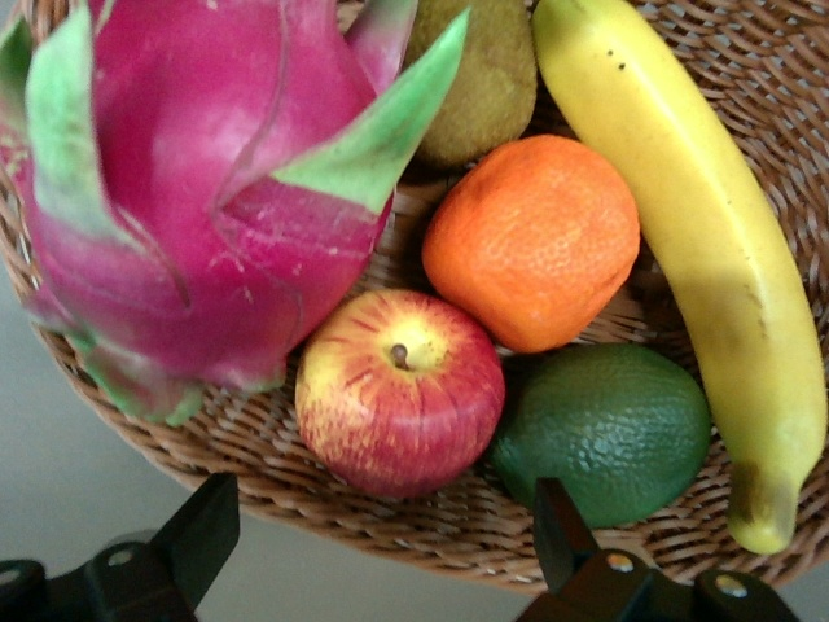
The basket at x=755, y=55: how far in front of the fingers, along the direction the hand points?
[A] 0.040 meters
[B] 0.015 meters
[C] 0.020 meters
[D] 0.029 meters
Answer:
[A] 0.040 meters
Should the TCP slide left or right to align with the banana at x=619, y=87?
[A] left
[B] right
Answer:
[B] right
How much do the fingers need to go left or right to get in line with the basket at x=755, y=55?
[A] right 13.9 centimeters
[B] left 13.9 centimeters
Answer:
[A] right 13.9 centimeters
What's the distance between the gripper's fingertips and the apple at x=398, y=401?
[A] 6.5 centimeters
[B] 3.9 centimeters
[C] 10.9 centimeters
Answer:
[B] 3.9 centimeters
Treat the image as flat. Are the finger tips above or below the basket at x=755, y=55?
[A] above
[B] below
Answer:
[B] below
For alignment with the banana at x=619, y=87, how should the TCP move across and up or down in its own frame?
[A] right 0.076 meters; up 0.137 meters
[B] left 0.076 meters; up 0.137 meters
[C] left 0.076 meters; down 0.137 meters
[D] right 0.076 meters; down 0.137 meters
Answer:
[A] right 0.076 meters; up 0.137 meters
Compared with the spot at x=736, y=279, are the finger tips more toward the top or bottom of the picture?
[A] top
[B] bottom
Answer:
[B] bottom
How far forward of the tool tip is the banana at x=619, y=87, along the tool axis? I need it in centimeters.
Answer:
1.1 centimeters.
